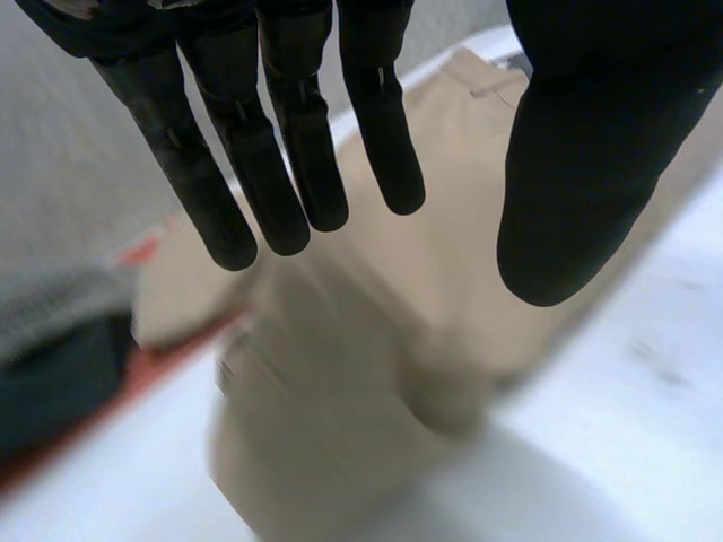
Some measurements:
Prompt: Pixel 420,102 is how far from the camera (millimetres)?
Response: Its depth is about 451mm.

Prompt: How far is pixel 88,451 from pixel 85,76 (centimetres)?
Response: 53.4cm

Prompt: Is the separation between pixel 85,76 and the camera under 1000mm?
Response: yes

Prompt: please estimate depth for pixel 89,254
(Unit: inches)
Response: Maybe 25.2in.

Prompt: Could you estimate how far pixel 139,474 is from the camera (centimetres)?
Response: Pixel 139,474 sits about 24.2cm away.

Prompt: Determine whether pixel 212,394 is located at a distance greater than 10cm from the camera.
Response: yes

